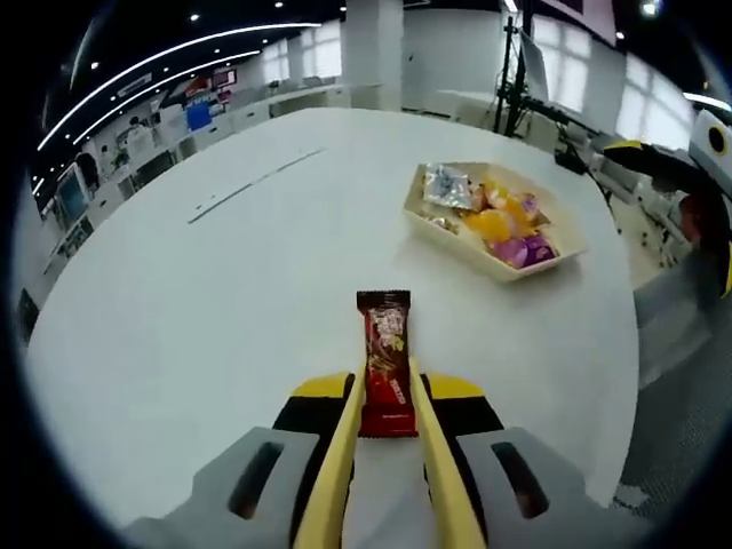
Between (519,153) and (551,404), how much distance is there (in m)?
0.56

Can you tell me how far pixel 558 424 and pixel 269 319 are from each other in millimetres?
231

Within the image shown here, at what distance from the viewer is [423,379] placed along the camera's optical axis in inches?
3.67

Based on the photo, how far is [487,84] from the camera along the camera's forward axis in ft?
9.71

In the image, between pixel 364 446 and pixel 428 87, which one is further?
pixel 428 87

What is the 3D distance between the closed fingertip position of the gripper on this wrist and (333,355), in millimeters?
45

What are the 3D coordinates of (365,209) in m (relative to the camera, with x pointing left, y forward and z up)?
(0.021, 0.273, 0.070)

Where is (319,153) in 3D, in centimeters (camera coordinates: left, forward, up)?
(12.5, 42.1, 22.8)

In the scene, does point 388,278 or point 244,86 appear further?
point 244,86

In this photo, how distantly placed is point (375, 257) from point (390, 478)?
0.18 metres

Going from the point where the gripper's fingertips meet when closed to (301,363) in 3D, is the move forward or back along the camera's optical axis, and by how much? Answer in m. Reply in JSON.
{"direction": "forward", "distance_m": 0.025}

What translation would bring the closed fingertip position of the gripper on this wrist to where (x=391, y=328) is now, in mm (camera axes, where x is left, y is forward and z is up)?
(-8, 27, 14)

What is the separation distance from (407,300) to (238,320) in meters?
0.14

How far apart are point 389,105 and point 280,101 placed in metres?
2.42

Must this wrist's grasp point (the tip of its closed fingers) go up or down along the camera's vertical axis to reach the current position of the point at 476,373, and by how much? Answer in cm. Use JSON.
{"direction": "down", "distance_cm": 1.8}

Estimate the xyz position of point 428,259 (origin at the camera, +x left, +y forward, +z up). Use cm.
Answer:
(-4.0, 21.7, 1.1)

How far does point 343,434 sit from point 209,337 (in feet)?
0.53

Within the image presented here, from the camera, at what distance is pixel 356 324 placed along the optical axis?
172 millimetres

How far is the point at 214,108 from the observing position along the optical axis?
10.204 ft

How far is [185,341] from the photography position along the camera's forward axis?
0.15 meters

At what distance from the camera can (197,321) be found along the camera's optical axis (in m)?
0.17

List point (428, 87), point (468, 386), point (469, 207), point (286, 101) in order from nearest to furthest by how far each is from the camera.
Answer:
point (468, 386) → point (469, 207) → point (286, 101) → point (428, 87)

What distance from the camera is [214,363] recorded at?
0.466ft

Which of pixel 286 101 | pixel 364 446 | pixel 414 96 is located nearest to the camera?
pixel 364 446

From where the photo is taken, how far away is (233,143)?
59.0 cm

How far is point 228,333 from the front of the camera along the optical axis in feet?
0.53
